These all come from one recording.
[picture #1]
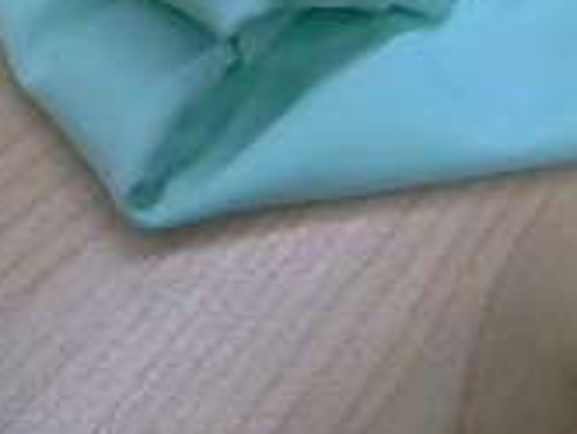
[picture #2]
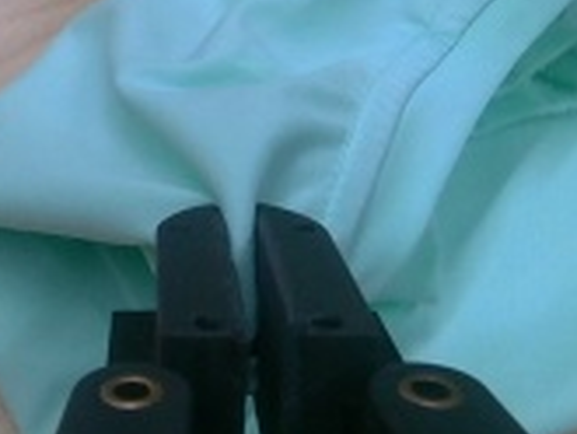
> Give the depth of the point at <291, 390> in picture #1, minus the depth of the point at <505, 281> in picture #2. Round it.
-3 inches
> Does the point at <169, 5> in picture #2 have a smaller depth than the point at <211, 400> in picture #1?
no
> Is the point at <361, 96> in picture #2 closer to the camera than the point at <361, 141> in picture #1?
no
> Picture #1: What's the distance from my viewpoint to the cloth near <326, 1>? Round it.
4 inches
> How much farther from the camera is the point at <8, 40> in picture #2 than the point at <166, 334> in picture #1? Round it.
4 inches
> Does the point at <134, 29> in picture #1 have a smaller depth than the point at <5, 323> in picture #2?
yes
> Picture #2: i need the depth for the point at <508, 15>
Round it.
6 inches
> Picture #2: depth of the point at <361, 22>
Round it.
7 inches
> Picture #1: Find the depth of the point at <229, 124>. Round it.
4 inches
